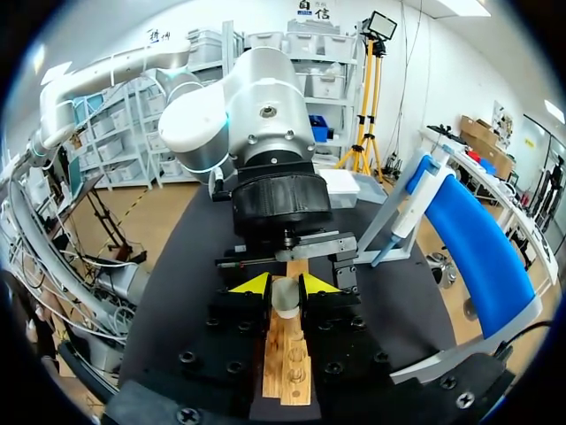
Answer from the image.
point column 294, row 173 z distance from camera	10.6 cm.
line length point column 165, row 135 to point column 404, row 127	272.8 cm.
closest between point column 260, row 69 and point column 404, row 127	Point column 260, row 69.
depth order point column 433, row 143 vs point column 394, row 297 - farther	Point column 433, row 143.
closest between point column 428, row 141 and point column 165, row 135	Point column 165, row 135.
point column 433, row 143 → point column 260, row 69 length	227.8 cm.
